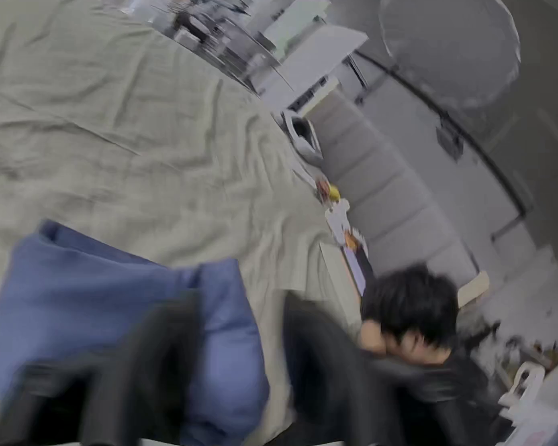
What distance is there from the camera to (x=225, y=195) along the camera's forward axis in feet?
1.24

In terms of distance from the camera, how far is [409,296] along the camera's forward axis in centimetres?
47.6

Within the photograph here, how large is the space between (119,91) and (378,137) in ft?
3.12

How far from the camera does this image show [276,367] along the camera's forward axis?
0.27m

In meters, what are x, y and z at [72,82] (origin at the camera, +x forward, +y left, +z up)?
(0.190, 0.297, 0.200)

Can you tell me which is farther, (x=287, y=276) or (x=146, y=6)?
(x=146, y=6)

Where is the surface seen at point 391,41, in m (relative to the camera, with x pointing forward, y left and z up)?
(0.932, -0.693, 0.987)

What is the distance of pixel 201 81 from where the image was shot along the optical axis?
604 millimetres

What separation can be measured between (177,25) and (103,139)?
12.795 ft

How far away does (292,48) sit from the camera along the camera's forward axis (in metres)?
3.11

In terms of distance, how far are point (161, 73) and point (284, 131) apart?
63.7cm

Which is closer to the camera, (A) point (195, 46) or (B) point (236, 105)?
(B) point (236, 105)

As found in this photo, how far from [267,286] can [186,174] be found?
0.21 meters

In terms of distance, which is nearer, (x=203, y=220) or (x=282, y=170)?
(x=203, y=220)

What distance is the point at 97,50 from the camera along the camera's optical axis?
260 millimetres

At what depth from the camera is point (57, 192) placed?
14.1cm

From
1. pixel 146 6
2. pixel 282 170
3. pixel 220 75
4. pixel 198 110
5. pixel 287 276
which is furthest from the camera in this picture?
pixel 146 6

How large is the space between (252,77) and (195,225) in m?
4.40

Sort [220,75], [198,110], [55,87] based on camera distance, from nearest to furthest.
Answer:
[55,87], [198,110], [220,75]

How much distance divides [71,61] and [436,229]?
3.503 ft

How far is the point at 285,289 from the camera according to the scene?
1.220 feet

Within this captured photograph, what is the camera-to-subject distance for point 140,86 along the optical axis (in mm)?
327

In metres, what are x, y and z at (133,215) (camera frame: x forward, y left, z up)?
(0.209, 0.153, 0.004)
